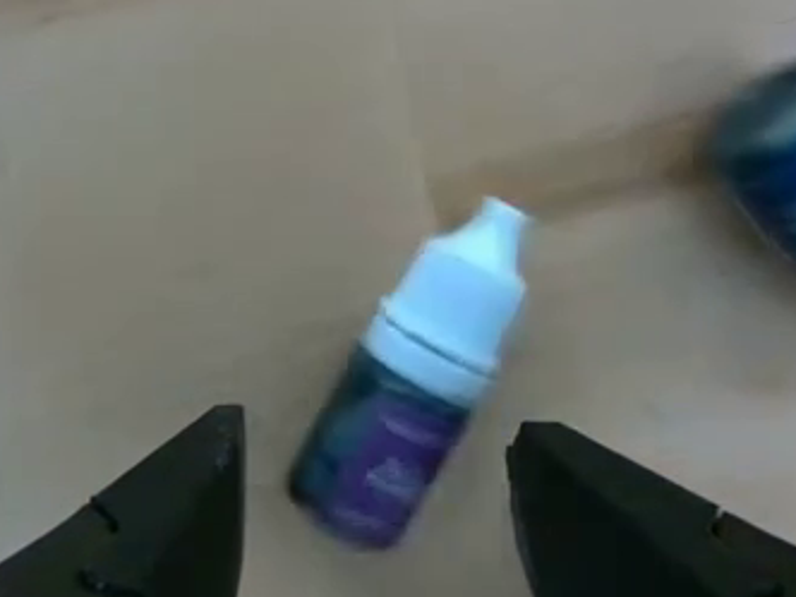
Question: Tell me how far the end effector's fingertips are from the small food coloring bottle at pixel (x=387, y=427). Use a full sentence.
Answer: The distance from the fingertips to the small food coloring bottle at pixel (x=387, y=427) is 0.9 centimeters.

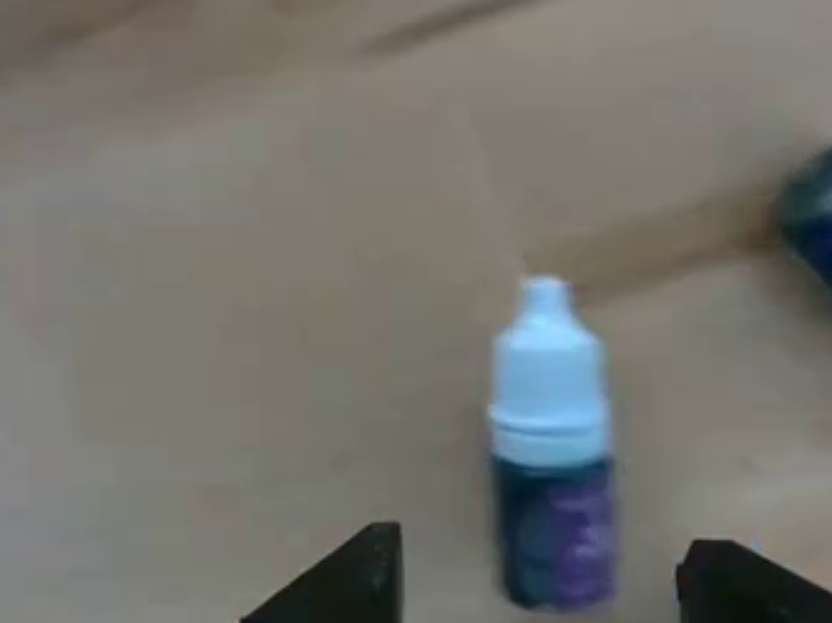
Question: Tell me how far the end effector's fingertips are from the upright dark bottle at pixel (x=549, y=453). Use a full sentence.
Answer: The distance from the fingertips to the upright dark bottle at pixel (x=549, y=453) is 1.6 centimeters.

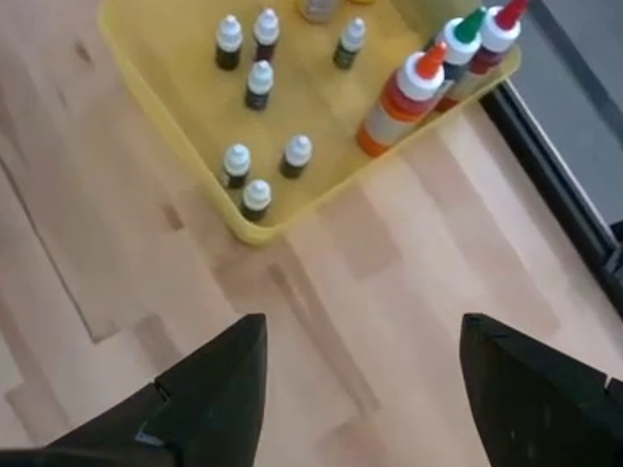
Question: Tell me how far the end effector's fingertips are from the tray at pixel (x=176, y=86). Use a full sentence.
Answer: The distance from the fingertips to the tray at pixel (x=176, y=86) is 34.2 centimeters.

